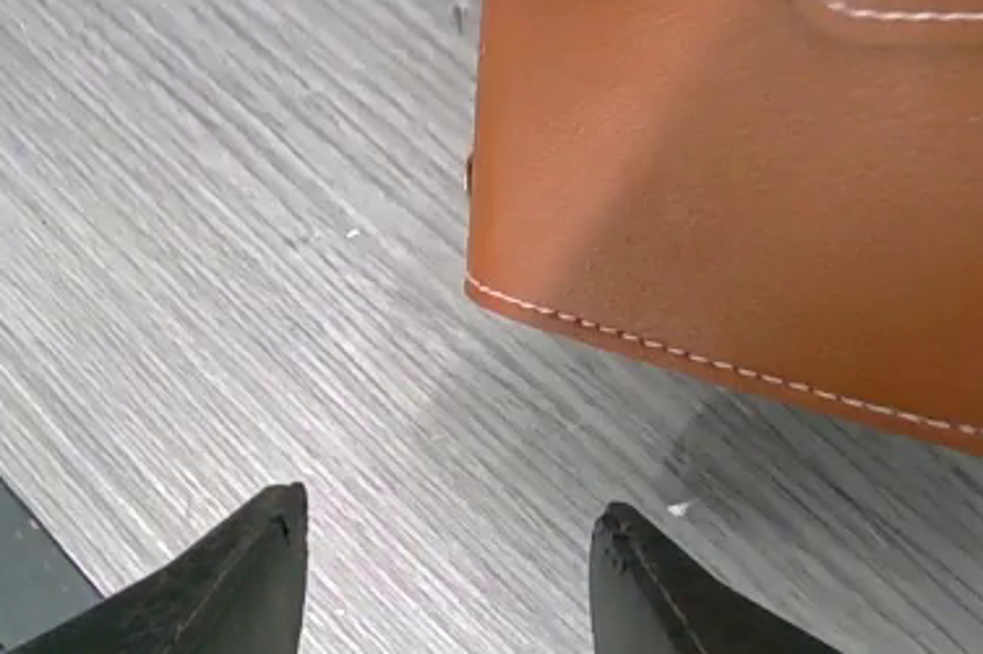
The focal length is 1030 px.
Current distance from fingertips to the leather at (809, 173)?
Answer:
3 in
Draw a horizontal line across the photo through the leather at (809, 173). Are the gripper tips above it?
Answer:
no
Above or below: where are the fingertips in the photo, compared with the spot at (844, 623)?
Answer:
above
